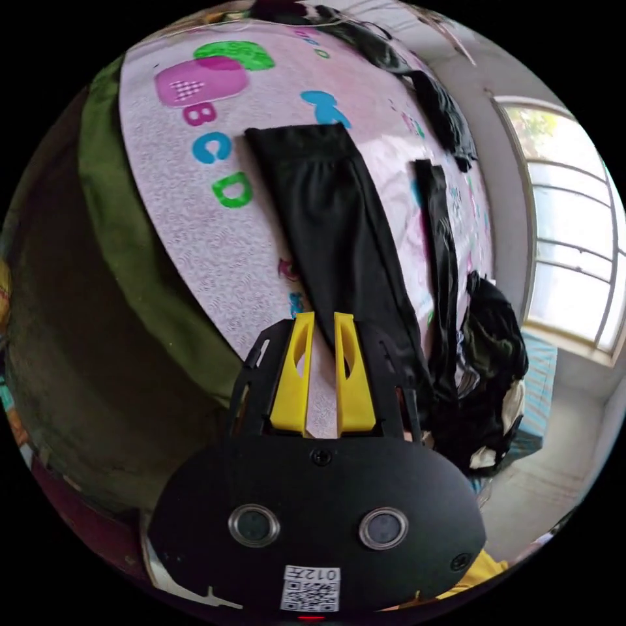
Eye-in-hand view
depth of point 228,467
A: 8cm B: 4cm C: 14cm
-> B
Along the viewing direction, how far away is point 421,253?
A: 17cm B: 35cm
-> B
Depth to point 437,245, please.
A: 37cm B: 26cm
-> A
